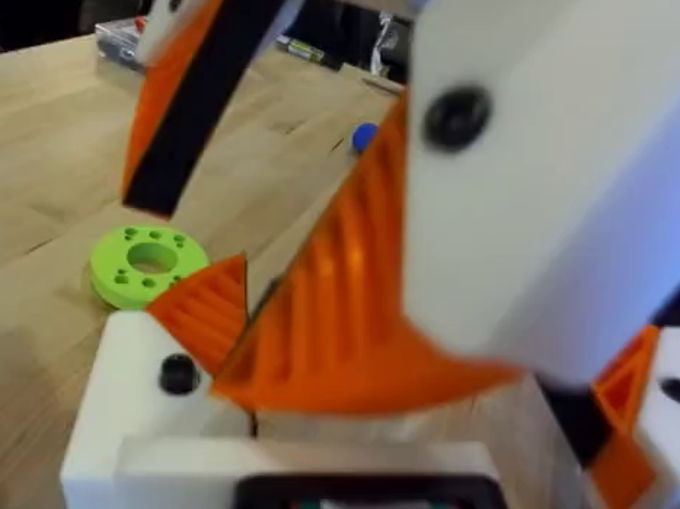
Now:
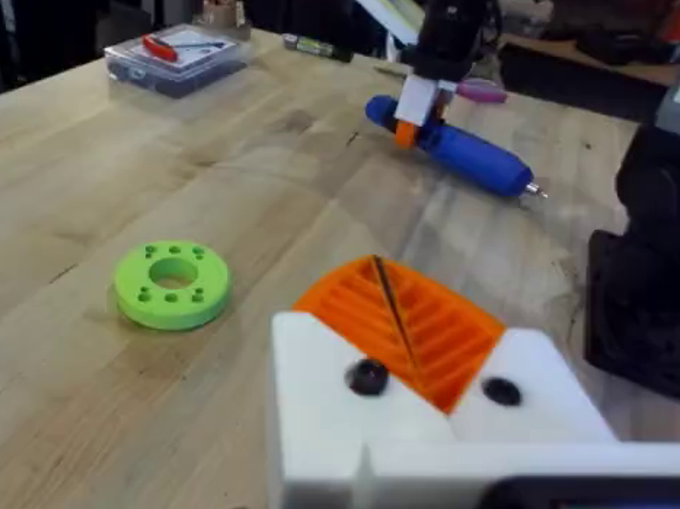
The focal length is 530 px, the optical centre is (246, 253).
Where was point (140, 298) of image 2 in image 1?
[116, 280]
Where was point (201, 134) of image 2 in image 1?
hidden
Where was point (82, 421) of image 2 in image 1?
[47, 399]
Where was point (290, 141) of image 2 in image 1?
[276, 140]
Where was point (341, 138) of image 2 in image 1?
[326, 143]
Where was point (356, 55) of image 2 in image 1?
[345, 65]
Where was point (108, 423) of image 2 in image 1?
[74, 404]
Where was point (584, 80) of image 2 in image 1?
hidden
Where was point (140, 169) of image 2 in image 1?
[123, 150]
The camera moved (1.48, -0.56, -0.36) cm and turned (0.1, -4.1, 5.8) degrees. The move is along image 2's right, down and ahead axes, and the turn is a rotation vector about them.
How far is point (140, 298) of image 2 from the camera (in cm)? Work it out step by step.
Match in image 1: (116, 280)
Lens distortion: small
Without the rotation = (116, 280) rotated by (-0.1, 4.1, -5.8) degrees = (159, 291)
Parallax in x = 159 - 140 = 19 px
Pixels from centre = 159 - 246 = -87 px
Depth = (focal length * move right - pixels from centre * move ahead) / parallax = (530 * 1.48 - (-87) * (-0.36)) / 19 = (784.4 - 31.32) / 19 = 753.08 / 19 = 39.6 cm
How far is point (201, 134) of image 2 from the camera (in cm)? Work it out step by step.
Match in image 1: hidden, so can't triangulate
Estimated depth ≈ 64.9 cm
